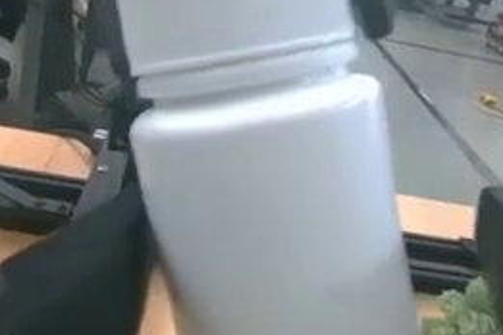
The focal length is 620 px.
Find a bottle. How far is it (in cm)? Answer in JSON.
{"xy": [263, 203], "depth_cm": 8.8}
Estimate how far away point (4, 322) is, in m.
0.061
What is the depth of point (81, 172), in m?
0.588
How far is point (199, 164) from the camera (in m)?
0.089
